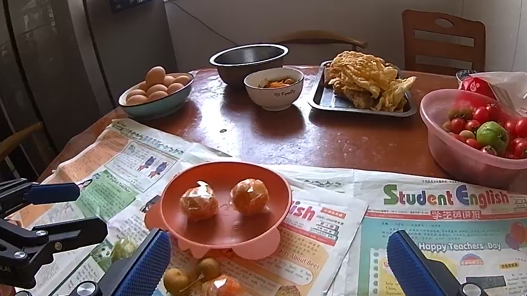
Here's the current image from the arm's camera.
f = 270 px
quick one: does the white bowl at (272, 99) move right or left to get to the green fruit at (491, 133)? right
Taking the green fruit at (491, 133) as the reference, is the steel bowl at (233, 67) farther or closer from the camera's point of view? farther
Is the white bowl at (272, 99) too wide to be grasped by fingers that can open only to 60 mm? yes
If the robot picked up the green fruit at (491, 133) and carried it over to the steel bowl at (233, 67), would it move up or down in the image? up
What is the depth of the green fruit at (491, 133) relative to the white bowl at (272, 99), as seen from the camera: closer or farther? closer
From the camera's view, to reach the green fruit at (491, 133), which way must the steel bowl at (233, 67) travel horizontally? right
